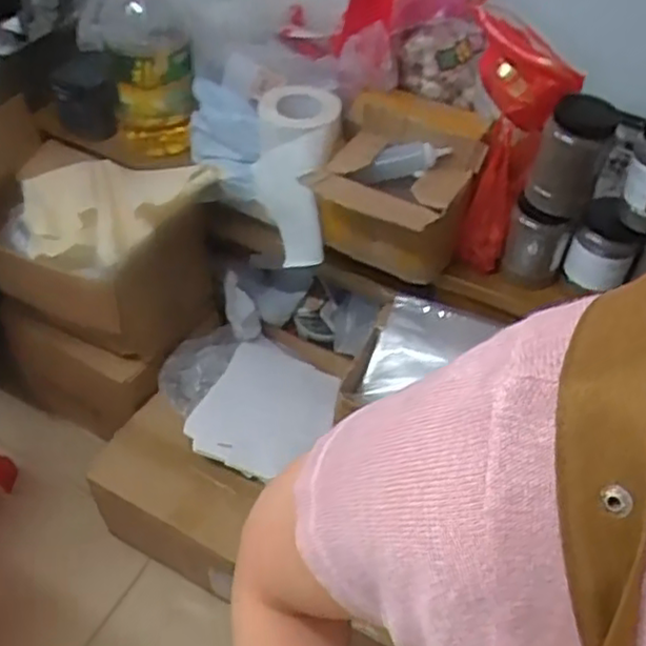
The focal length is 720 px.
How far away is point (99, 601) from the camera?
1.589m

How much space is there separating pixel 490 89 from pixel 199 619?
1.113 meters

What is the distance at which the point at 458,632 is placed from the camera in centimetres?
25.9

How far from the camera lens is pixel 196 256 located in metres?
1.460

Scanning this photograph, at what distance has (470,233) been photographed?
1121 millimetres

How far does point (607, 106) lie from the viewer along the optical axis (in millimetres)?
1009

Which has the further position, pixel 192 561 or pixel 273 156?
pixel 192 561

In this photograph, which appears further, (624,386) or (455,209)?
(455,209)

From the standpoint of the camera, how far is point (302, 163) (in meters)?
1.144

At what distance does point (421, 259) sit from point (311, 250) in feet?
0.674

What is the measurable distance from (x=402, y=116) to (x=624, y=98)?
31.1cm

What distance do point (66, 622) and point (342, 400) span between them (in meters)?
0.898

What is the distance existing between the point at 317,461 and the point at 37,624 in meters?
1.461

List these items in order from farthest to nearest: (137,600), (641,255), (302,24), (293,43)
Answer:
1. (137,600)
2. (302,24)
3. (293,43)
4. (641,255)

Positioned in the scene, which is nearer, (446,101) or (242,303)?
(446,101)

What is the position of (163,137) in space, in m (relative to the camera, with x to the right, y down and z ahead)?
(-0.305, -0.355, 1.375)

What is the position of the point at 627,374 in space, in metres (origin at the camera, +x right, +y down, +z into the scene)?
(0.092, 0.015, 0.217)

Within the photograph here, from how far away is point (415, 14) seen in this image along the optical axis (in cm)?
110.7

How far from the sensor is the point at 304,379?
1.482 m

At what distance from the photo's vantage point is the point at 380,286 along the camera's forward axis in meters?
1.299

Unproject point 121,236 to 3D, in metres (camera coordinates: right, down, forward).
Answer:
(-0.362, -0.156, 1.293)

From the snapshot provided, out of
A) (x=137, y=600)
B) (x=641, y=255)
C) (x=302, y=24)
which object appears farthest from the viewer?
(x=137, y=600)

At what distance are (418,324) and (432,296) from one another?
0.054 meters
